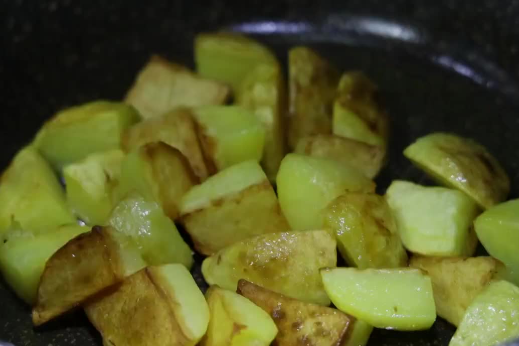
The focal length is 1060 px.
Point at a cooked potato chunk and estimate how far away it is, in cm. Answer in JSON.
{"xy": [276, 263], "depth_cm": 31.5}
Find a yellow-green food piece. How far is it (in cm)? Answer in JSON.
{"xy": [266, 111], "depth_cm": 36.4}
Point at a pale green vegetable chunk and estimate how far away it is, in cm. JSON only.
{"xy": [382, 296], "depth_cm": 30.4}
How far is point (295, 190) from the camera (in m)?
0.333
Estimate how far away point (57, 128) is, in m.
0.363
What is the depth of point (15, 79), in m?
0.393
